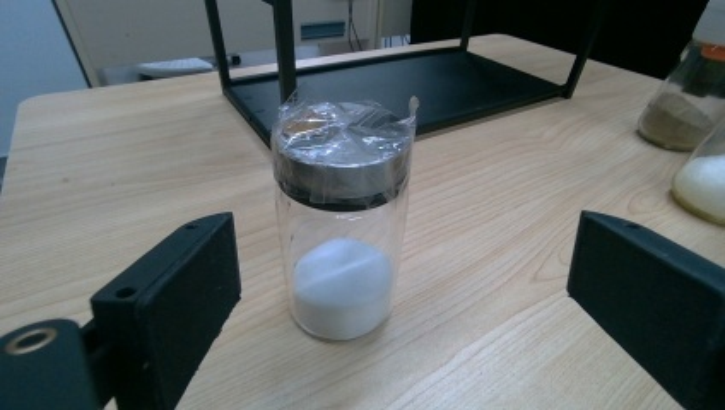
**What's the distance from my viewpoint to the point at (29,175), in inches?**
12.0 in.

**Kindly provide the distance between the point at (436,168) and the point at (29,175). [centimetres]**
34.5 cm.

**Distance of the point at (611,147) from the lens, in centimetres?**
39.1 cm.

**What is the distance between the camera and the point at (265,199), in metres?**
0.293 m.

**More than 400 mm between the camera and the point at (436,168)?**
No.

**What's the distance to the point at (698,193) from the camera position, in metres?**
0.293 m.

